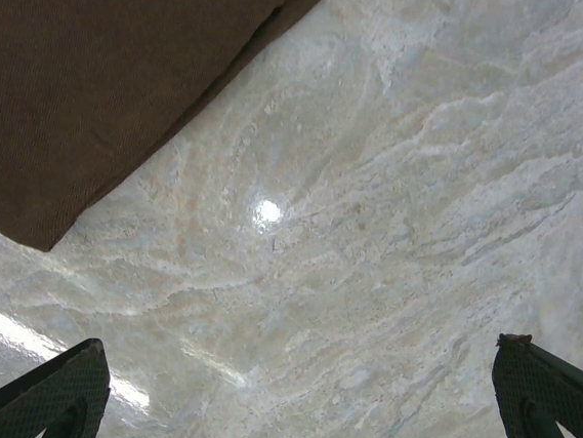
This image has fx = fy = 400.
Input: Depth comparison between the spot at (x=444, y=319) and the spot at (x=86, y=433): which is farther?
Output: The spot at (x=444, y=319)
Input: How far off is the spot at (x=552, y=219) from the spot at (x=360, y=61) (centimetres)?
Output: 22.0 centimeters
Input: Give an estimate of the distance between the spot at (x=302, y=237) and the spot at (x=86, y=433). Measure in centimetres.
Output: 19.5 centimeters
